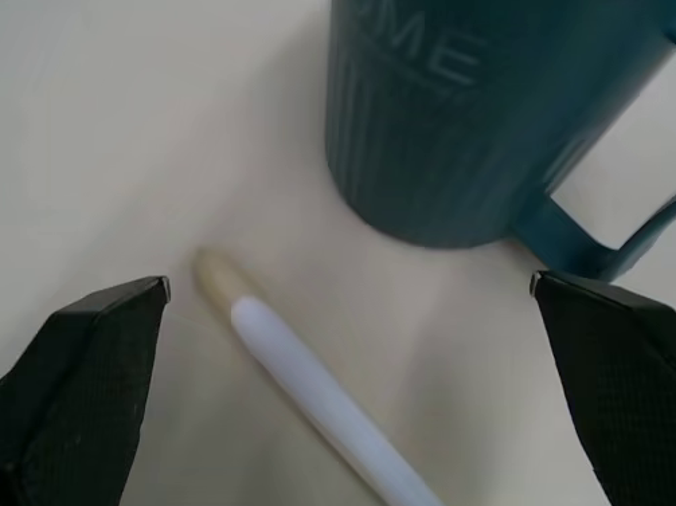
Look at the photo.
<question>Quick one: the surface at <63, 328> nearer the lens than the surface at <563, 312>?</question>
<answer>Yes.</answer>
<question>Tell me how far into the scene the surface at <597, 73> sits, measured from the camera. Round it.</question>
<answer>9 centimeters.</answer>
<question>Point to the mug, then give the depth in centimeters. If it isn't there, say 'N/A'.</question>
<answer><499, 98>, 10 centimeters</answer>
